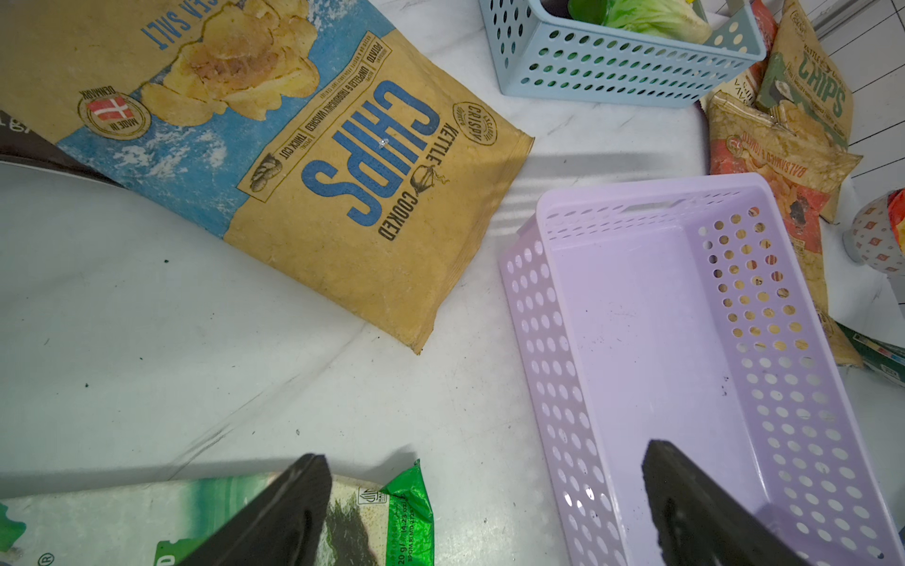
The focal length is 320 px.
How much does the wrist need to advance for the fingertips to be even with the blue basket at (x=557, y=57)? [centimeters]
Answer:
25.7 centimeters.
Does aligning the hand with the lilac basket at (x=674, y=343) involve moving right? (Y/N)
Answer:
Y.
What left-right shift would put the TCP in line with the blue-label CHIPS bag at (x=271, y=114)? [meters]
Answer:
Left by 0.128 meters.
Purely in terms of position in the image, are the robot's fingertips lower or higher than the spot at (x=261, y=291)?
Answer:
Lower.
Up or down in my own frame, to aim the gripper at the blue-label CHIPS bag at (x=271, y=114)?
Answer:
Up.
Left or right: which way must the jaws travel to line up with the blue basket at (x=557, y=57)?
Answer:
Right.
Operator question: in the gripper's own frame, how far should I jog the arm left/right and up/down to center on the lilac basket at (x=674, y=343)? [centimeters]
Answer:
Right by 19.6 centimeters and down by 9.5 centimeters.
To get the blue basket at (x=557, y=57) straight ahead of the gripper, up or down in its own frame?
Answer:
Up.
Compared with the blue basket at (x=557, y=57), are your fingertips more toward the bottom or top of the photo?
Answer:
Bottom.
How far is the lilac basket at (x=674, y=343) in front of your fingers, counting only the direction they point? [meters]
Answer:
0.183 meters.
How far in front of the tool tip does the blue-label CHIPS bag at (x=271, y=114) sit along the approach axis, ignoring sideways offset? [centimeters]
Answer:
17.0 centimeters.
